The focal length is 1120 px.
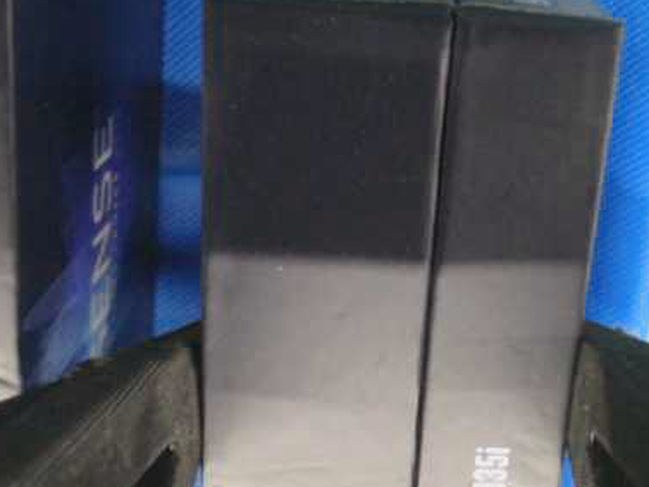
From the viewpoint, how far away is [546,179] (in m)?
0.135

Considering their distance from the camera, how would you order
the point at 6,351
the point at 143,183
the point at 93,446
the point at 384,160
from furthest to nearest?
the point at 143,183
the point at 6,351
the point at 384,160
the point at 93,446

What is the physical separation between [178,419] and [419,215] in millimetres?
41

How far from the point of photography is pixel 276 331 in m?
0.145

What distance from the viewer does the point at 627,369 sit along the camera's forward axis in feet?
0.416

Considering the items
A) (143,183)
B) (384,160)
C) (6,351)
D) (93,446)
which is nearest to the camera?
(93,446)

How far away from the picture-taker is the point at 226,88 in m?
0.133

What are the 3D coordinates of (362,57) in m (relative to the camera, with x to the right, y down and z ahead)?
(0.004, -0.021, 0.131)

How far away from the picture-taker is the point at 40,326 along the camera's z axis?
0.540 feet

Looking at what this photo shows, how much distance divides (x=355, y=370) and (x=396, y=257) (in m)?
0.017

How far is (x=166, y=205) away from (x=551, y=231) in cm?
11.5

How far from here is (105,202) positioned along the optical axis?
195 millimetres

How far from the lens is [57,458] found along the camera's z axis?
0.105m

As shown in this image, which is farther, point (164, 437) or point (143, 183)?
point (143, 183)

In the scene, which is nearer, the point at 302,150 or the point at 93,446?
the point at 93,446

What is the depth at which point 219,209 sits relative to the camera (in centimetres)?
13.9

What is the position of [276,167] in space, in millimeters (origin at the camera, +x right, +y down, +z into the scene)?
(-6, -9, 136)

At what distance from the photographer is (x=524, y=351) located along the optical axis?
144 millimetres

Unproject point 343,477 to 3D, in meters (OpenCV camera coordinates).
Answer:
(0.003, 0.032, 0.153)

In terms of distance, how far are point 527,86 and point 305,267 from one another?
0.116 ft

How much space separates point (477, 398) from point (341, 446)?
0.020m

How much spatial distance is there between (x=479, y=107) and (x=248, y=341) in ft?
0.139
